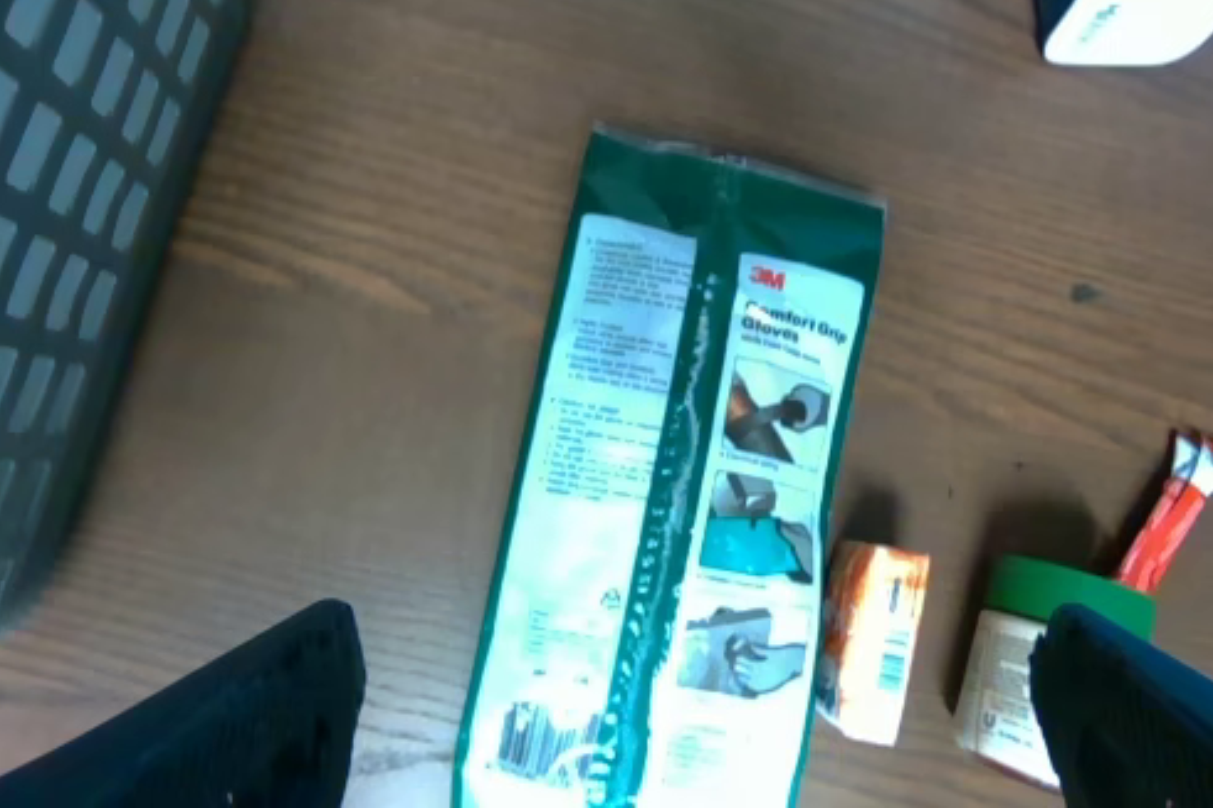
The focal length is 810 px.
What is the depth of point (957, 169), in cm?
41.3
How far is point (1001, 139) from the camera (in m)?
0.419
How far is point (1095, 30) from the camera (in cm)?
40.3
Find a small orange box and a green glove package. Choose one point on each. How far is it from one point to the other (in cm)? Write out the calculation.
Small orange box: pixel (875, 572), depth ~ 32.3 cm
Green glove package: pixel (641, 695), depth ~ 31.1 cm
Offset in the image plane ~ 10.4 cm
Depth offset = 32.3 - 31.1 = 1.2 cm
Total distance = sqrt(offset in the image plane**2 + depth offset**2) = sqrt(10.4**2 + 1.2**2) = 10.5 cm
